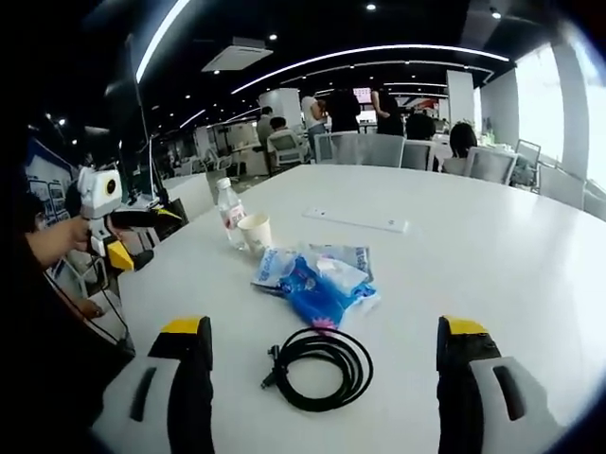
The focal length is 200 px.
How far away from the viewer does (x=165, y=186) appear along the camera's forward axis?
6.643 ft

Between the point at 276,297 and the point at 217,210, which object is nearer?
the point at 276,297

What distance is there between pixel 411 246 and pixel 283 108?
5486 millimetres

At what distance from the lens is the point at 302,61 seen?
3.319 meters

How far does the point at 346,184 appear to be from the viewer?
0.825 m

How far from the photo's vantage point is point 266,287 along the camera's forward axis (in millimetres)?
350

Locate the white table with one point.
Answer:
(530,255)

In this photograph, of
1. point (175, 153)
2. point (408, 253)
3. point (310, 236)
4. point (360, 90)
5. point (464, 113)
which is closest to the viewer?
point (408, 253)

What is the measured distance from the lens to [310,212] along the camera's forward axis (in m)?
0.627

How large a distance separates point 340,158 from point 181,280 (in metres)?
1.249

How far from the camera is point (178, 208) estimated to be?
6.038 feet

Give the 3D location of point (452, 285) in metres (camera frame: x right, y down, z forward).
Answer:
(0.242, 0.097, 0.295)

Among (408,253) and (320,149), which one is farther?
(320,149)

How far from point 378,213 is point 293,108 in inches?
213.70

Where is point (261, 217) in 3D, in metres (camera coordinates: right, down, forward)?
(-0.131, -0.034, 0.454)

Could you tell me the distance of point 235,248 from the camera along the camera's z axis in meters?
0.502

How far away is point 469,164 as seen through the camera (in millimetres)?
1021

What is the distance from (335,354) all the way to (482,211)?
62.5 centimetres

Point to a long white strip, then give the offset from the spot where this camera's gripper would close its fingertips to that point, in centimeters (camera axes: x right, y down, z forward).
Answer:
(357, 222), offset (9.4, -7.9, 40.4)
